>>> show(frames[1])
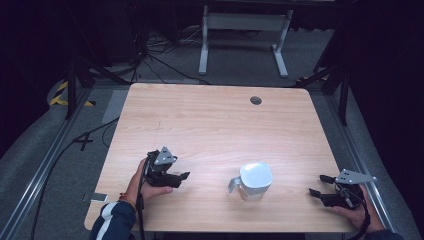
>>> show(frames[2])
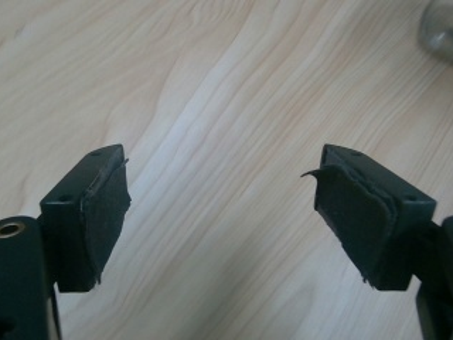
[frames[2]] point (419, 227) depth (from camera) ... 75mm
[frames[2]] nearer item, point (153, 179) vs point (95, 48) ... point (153, 179)
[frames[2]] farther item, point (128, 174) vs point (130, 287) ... point (128, 174)
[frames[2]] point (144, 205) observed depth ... 143mm
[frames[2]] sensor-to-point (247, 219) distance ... 145mm
